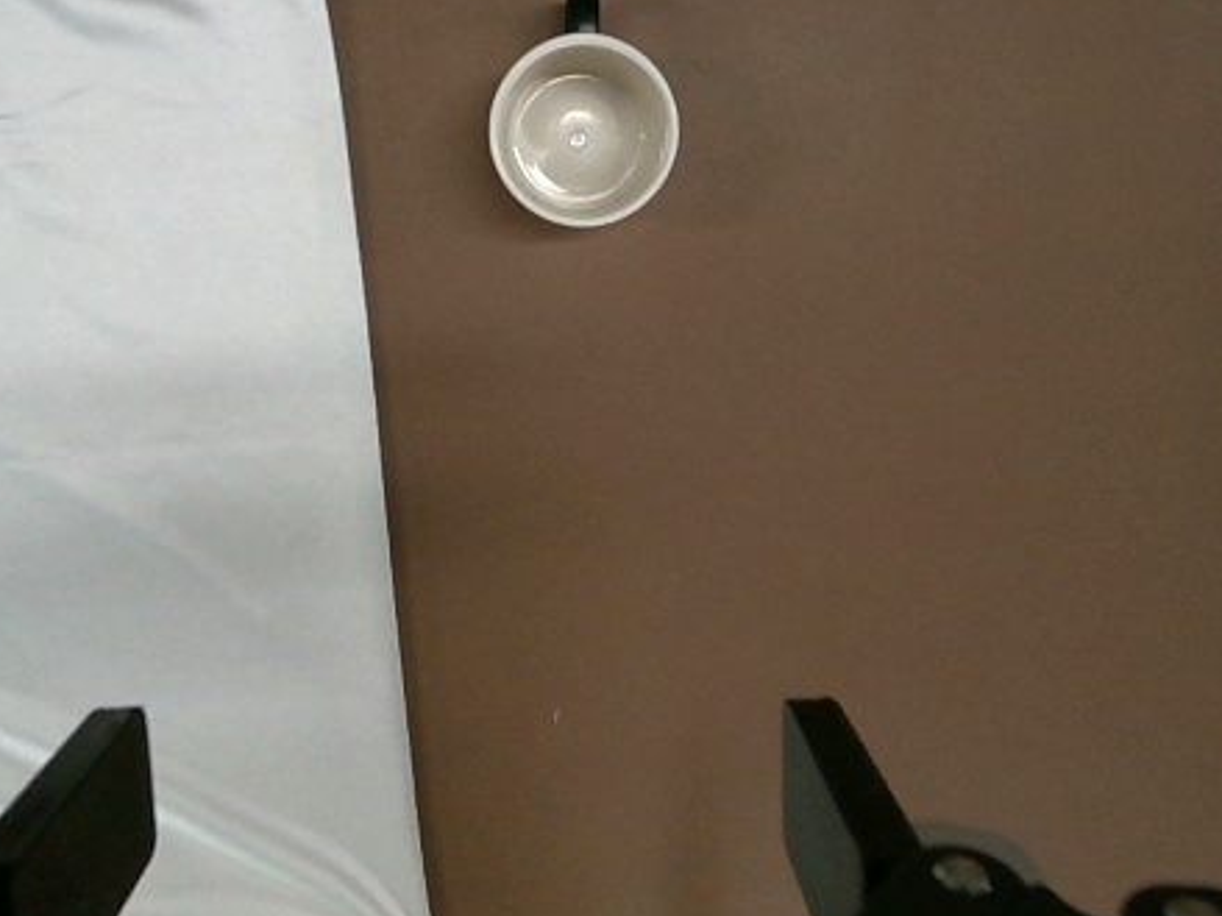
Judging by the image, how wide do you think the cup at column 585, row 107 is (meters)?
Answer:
My estimate is 0.101 meters.
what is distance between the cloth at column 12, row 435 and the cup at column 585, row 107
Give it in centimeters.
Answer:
Around 39.2 centimeters.
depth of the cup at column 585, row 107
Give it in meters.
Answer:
Depth: 0.612 meters.
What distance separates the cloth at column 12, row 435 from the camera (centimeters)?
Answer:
Looks like 64.1 centimeters.
